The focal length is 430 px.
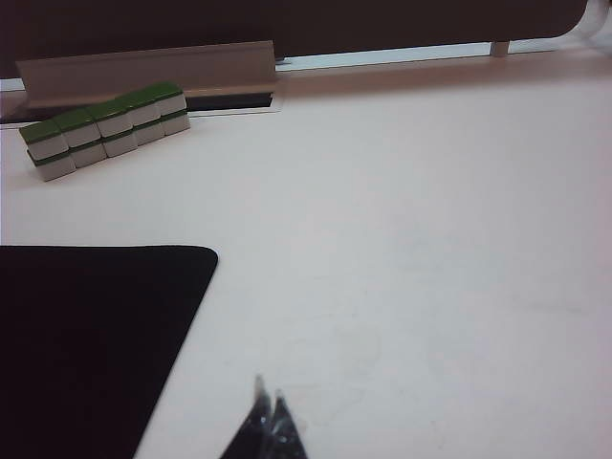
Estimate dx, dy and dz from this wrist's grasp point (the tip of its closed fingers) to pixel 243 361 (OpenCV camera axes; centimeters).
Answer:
(-2.9, 3.8, 14.8)

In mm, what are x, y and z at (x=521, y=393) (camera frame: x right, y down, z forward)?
(104, 82, 216)

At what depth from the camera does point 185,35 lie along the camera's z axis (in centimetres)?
60.9

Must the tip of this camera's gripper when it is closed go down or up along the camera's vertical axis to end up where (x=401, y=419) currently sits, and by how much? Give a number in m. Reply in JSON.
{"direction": "down", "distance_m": 0.055}

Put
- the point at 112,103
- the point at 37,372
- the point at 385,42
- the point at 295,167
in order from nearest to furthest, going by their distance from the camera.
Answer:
the point at 37,372, the point at 295,167, the point at 112,103, the point at 385,42

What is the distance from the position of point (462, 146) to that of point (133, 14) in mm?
474

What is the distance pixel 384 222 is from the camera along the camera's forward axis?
1.105ft

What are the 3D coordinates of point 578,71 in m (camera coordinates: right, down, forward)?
(0.343, -0.202, 0.561)

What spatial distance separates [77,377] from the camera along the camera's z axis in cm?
24.0

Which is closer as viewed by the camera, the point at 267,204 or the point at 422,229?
the point at 422,229

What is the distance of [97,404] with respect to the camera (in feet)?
0.741

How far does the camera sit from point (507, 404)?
0.212 metres

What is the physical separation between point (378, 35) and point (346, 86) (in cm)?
8.7

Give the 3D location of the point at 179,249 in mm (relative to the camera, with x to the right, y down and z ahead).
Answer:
(-99, 16, 325)

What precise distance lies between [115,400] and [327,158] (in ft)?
0.924

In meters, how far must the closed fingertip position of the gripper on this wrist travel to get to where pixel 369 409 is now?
0.136

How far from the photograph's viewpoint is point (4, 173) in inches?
18.05

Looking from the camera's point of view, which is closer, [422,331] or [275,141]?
[422,331]

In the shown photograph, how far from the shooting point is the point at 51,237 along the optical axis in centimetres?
35.6

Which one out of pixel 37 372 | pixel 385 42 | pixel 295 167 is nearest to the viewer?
pixel 37 372

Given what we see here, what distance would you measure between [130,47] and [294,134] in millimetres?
320

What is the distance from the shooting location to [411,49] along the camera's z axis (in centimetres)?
63.5

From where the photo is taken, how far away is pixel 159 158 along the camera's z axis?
457 millimetres

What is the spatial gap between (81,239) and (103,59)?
0.365 metres

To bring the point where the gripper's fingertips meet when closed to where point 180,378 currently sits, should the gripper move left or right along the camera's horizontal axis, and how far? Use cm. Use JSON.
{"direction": "left", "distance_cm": 6.3}

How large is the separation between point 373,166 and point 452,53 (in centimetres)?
33.6

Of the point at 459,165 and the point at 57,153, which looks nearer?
the point at 459,165
